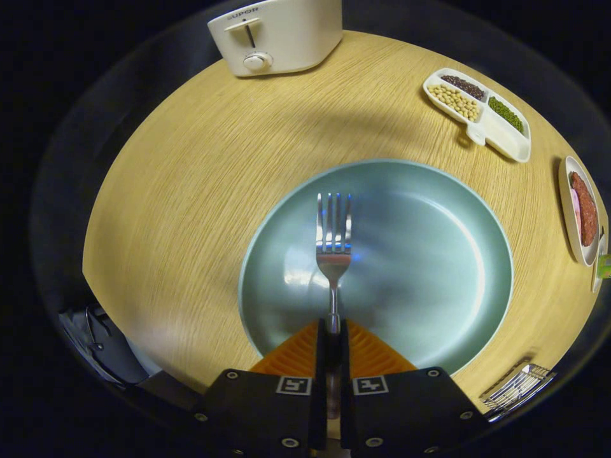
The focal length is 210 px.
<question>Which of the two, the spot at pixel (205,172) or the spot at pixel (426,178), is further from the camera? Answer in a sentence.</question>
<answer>The spot at pixel (205,172) is deeper.</answer>
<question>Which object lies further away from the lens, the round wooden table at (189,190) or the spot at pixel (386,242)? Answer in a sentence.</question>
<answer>The round wooden table at (189,190) is more distant.</answer>
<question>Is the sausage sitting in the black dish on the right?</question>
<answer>No, the dish holding the sausage is white.</answer>
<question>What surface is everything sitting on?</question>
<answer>A light wood-grain tabletop</answer>
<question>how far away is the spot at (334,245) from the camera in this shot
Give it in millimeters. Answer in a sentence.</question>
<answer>I'd estimate 143 millimetres.</answer>
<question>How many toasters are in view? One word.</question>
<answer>One</answer>
